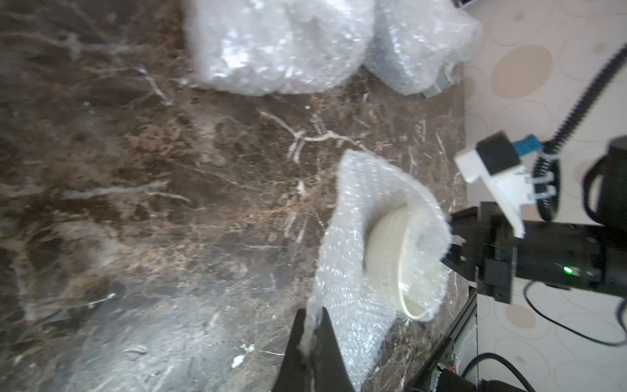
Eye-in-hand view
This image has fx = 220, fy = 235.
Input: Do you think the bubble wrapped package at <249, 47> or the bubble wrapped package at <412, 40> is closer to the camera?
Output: Closer: the bubble wrapped package at <249, 47>
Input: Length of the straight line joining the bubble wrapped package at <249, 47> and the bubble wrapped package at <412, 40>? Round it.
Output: Close to 19 centimeters.
